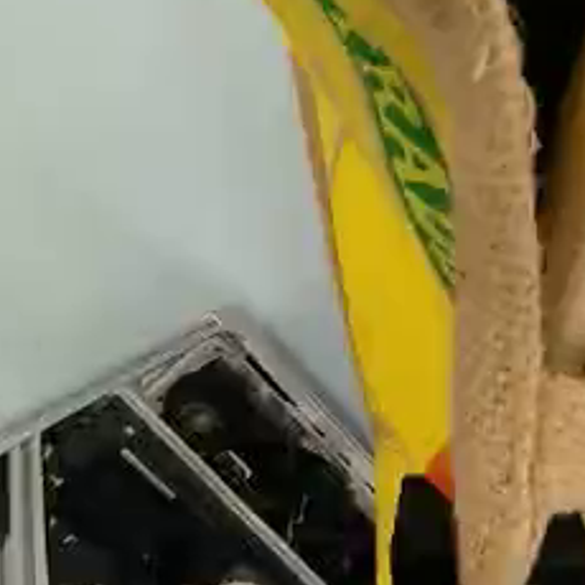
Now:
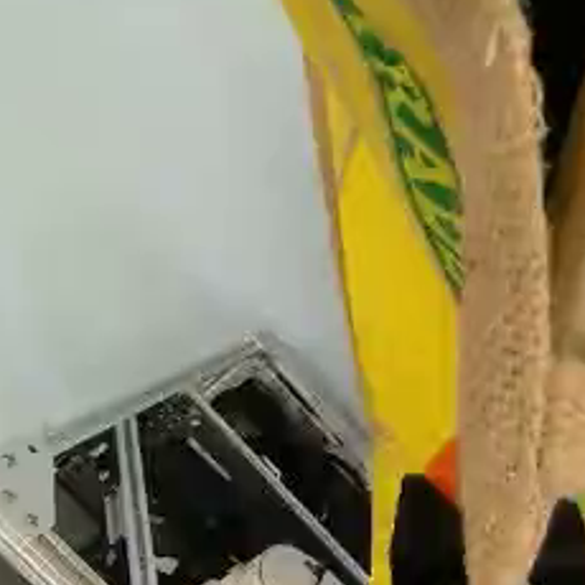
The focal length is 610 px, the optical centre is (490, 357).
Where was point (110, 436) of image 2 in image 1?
[3, 465]
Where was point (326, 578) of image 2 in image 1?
out of view
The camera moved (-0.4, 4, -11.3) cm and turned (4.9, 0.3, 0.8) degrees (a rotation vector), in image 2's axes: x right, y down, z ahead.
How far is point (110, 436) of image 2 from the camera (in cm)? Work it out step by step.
Match in image 1: (3, 465)
Lens distortion: too large to triangulate
Depth ≈ 48.2 cm
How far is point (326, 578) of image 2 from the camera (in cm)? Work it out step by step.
Match in image 1: out of view, so can't triangulate
Depth ≈ 56.7 cm
